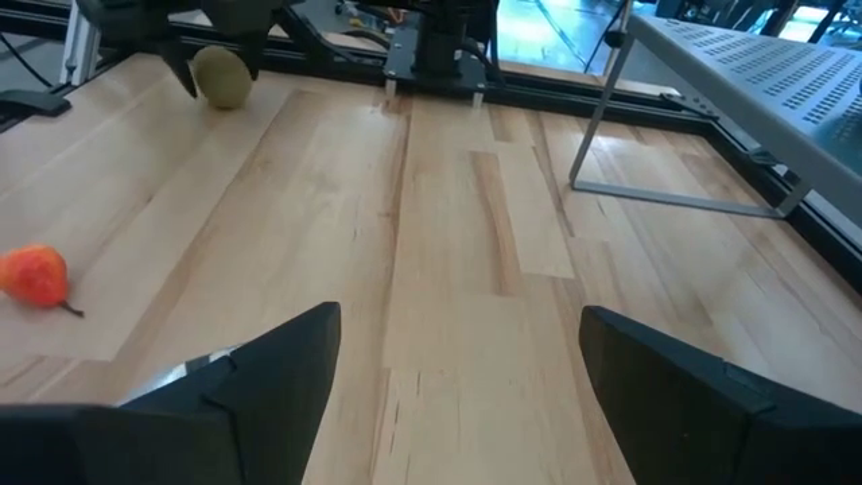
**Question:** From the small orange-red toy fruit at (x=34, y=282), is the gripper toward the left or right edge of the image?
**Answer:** right

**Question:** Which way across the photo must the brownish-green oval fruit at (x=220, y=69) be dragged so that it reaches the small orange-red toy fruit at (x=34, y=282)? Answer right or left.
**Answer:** left

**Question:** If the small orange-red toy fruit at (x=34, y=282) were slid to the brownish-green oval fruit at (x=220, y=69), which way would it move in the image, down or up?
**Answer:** up

